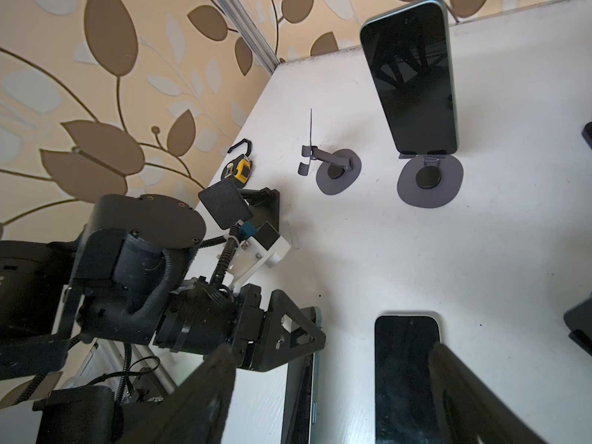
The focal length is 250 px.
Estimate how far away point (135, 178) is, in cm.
55.5
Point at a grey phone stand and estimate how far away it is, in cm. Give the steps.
Position in the image: (433, 173)
Endpoints: (398, 180), (461, 181)
Size in pixels = sqrt((461 - 398)**2 + (181 - 180)**2) = 63 px
Physical size ~ 8.1 cm
Depth = focal length * physical size / size in pixels = 250 * 8.1 / 63 = 32.1 cm
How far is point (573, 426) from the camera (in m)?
0.195
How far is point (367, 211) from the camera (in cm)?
36.6
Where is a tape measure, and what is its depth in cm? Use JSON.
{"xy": [238, 168], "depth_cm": 52.6}
